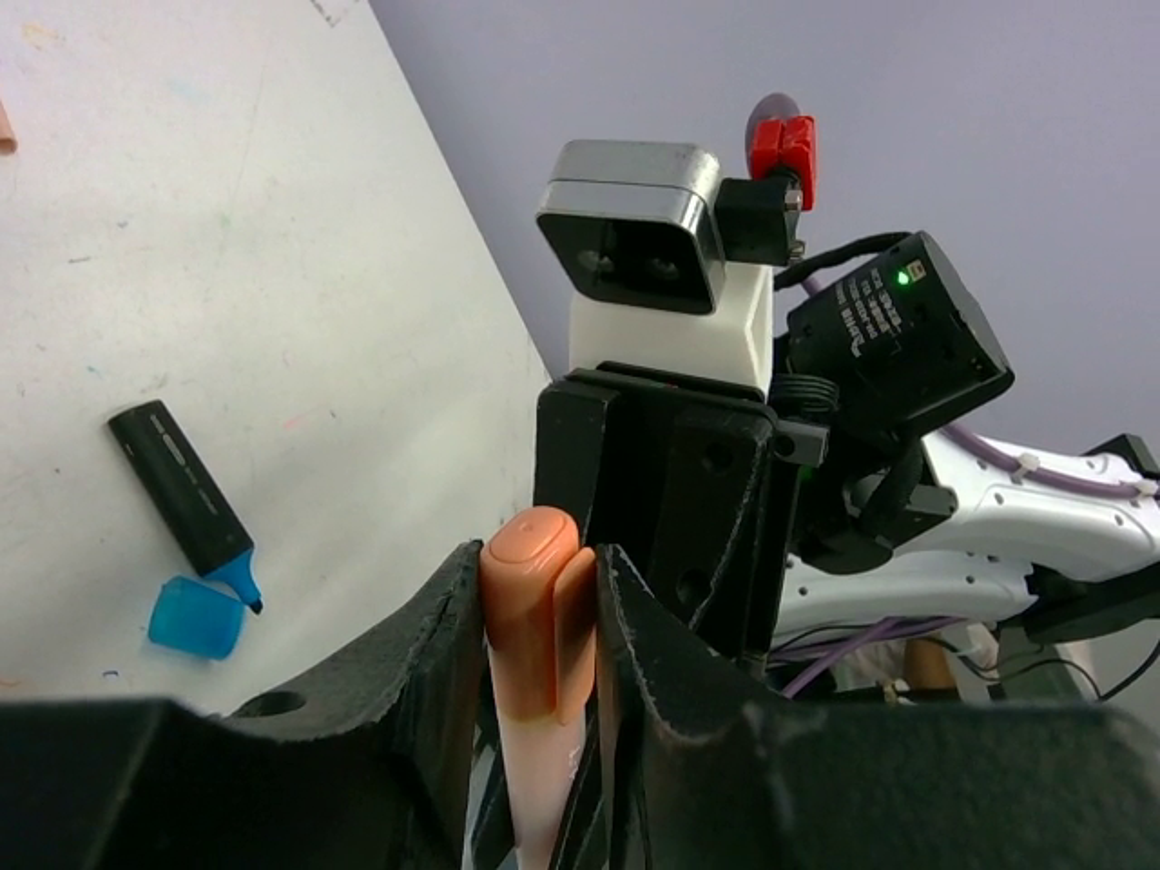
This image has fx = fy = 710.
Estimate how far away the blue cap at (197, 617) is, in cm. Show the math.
Actual size: about 2.5 cm
Opposite edges: (187, 651), (207, 587)
Size in the image = sqrt((207 - 187)^2 + (651 - 587)^2) = 67 px
Depth = focal length * actual size / size in the image = 710 * 2.5 / 67 = 26.5 cm
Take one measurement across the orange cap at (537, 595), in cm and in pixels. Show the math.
Actual size: about 4.2 cm
Opposite edges: (537, 508), (537, 716)
Size in the image = 716 - 508 = 208 px
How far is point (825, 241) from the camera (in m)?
0.632
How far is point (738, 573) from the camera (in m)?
0.182
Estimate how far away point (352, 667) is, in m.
0.084
